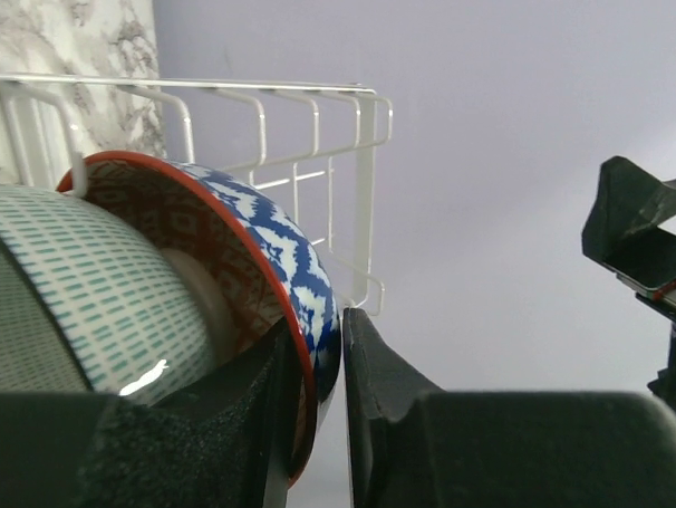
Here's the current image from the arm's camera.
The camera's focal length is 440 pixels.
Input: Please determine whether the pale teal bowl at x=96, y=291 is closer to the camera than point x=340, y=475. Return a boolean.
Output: true
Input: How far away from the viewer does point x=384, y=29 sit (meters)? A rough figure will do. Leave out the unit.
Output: 0.55
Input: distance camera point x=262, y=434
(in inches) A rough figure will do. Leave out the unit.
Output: 3
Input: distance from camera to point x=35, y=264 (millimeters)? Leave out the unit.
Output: 89
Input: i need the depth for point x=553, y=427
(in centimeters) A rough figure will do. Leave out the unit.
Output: 3
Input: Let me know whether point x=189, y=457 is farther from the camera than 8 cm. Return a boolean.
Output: false
